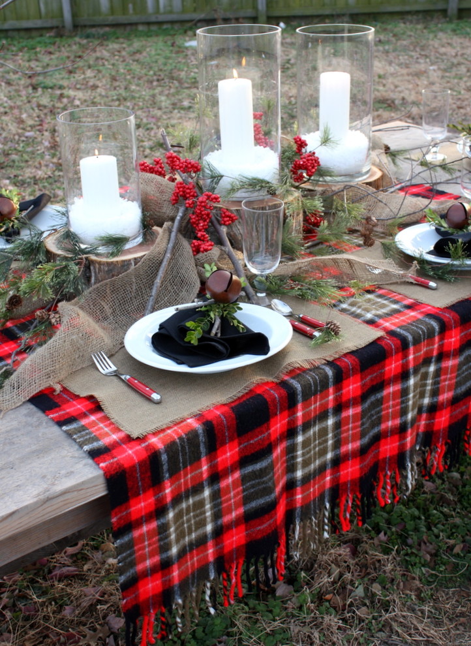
- Find the depth of the stemmed wine glass at <261, 238>. Answer in feet. No need to be exact.
= 6
- Report the depth value at the folded napkin at <206, 342>. Answer in feet. No need to be exact.
= 5
- camera to the tree stump slice at <103, 263> distance pls
Answer in feet. No need to be exact.
= 6
- Does the white pillar candle at <236, 117> fall at a range of less than 4.8 feet from the camera?
= nope
- Guess how far the white plate at <246, 316> is from the lens. Answer in feet. No need to be exact.
= 6
- camera to the spot at pixel <40, 487> distance pls
Answer in feet. No need to be exact.
= 5
- Compute the depth of the spot at pixel <288, 391> in camera coordinates. Answer in feet. No need to be exact.
= 5
